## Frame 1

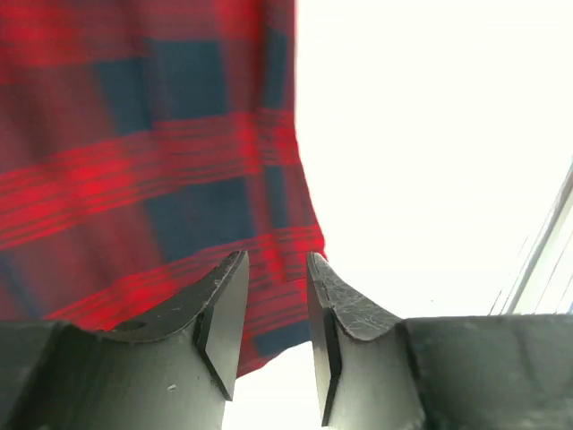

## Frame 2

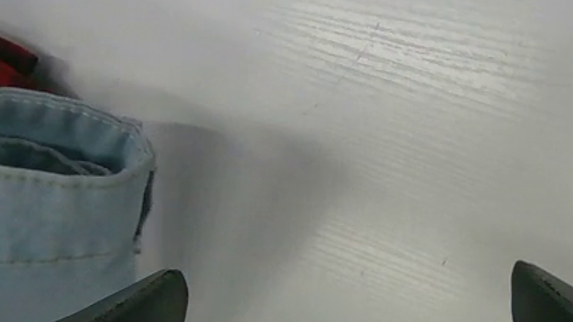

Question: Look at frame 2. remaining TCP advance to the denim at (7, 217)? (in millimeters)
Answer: 66 millimetres

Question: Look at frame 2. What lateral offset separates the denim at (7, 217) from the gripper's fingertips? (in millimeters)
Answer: Left 144 millimetres

